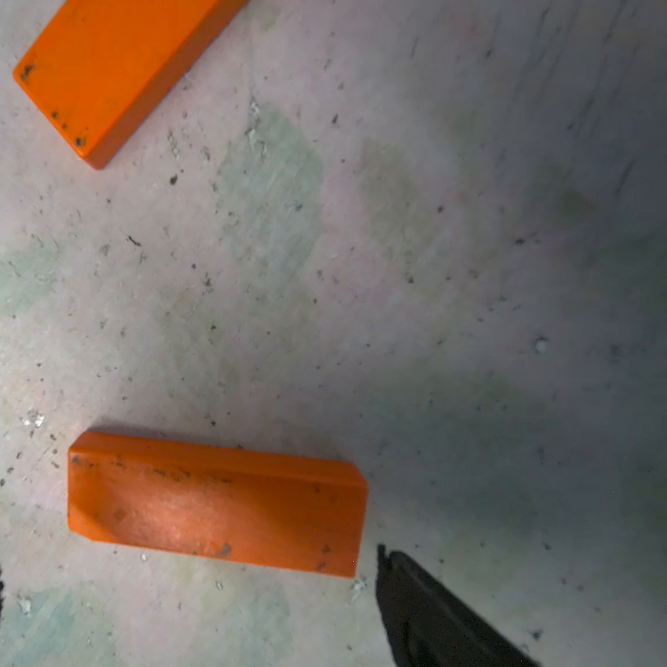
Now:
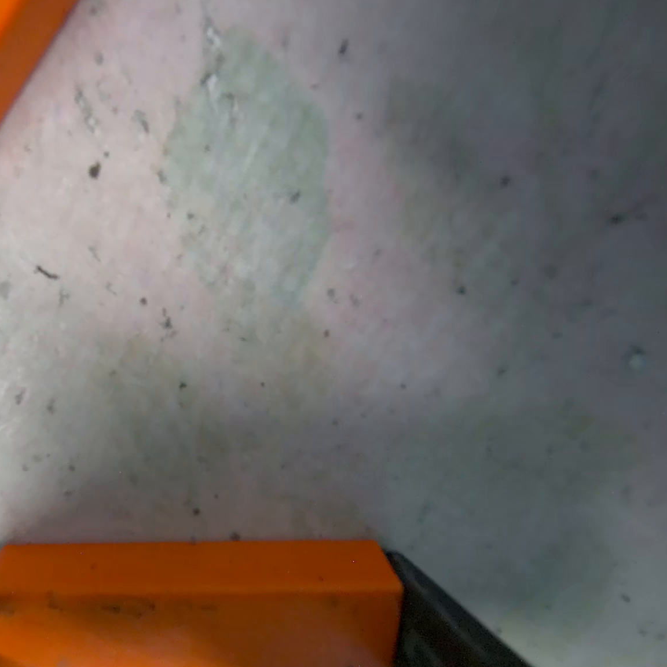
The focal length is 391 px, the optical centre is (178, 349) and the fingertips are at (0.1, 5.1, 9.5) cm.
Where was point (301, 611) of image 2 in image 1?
[293, 493]
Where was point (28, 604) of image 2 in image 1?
[102, 460]
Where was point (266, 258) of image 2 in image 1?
[277, 245]
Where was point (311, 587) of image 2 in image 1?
[302, 477]
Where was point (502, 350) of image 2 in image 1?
[440, 326]
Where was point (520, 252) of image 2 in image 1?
[451, 258]
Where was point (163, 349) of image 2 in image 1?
[203, 300]
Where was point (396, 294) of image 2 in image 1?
[364, 278]
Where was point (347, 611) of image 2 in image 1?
[327, 499]
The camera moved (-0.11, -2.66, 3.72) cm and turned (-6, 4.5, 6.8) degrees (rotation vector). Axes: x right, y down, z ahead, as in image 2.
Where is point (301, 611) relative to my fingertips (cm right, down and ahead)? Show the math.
In image 1: (293, 493)
Lens distortion: small
Without the rotation = (293, 493) rotated by (6, -4.5, -6.8) degrees = (270, 434)
Shift in y = 434 − 611 = -177 px
Pixels from centre = 434 − 349 = 85 px
Depth = (focal length × move down − pixels from centre × move ahead) / shift = (391 × (-2.66) − 85 × 3.72) / (-177) = (-1040.06 − 316.2) / (-177) = -1356.26 / (-177) = 7.7 cm
Right of the camera ≈ 2.4 cm
Down from the camera ≈ 4.8 cm
Offset = (right, down, depth) − fingertips = (2.4, 4.8, 7.7) − (0.1, 5.1, 9.5) = (2.3, -0.3, -1.8) cm
If I closed now, would that point be between the fingertips? maybe
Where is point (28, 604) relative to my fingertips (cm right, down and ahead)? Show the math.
In image 1: (102, 460)
Lens distortion: small
Without the rotation = (102, 460) rotated by (6, -4.5, -6.8) degrees = (83, 428)
Shift in y = 428 − 604 = -176 px
Pixels from centre = 428 − 349 = 79 px
Depth = (focal length × move down − pixels from centre × move ahead) / shift = (391 × (-2.66) − 79 × 3.72) / (-176) = (-1040.06 − 293.88) / (-176) = -1333.94 / (-176) = 7.6 cm
Right of the camera ≈ -2.9 cm
Down from the camera ≈ 4.6 cm
Offset = (right, down, depth) − fingertips = (-2.9, 4.6, 7.6) − (0.1, 5.1, 9.5) = (-3.0, -0.5, -1.9) cm
If I closed now, would that point be between the fingertips? maybe
